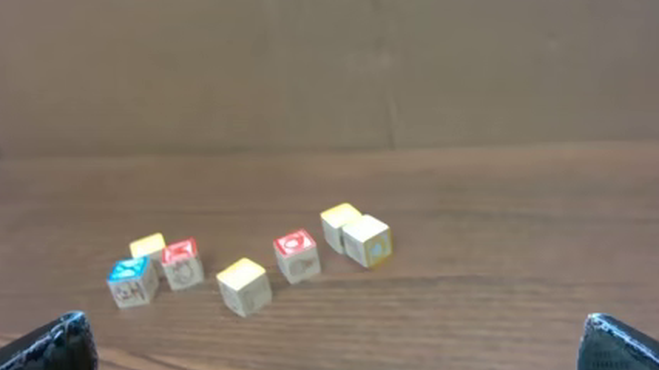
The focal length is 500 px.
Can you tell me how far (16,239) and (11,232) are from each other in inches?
1.17

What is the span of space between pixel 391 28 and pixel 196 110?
0.322 metres

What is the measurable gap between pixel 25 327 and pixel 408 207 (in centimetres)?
36.8

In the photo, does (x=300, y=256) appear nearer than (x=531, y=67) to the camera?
Yes

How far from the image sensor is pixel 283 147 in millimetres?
717

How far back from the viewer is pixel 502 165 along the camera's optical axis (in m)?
0.551

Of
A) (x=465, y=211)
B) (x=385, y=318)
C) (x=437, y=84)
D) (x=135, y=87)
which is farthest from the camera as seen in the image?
(x=135, y=87)

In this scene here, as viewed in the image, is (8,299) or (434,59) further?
(434,59)

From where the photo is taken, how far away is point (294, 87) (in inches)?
26.25

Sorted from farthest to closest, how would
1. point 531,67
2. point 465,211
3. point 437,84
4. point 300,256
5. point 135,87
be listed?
point 135,87, point 437,84, point 531,67, point 465,211, point 300,256

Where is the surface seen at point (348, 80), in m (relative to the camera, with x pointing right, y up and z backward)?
(0.024, 0.134, -0.636)

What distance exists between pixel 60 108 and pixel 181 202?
0.393m

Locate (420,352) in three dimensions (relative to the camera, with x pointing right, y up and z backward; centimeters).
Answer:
(6.1, -11.2, -34.2)

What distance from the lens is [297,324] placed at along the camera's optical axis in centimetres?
38.9

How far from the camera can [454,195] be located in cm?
51.6

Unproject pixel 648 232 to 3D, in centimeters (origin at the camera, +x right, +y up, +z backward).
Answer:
(26.1, -3.8, -40.6)

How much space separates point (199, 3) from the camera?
65.7 cm

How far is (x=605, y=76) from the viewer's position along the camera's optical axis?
0.532 m

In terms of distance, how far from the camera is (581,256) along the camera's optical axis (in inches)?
15.56

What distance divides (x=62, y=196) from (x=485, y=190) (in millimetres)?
571

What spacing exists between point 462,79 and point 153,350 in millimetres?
432

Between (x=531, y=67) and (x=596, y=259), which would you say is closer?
(x=596, y=259)

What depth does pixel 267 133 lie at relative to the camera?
0.715m
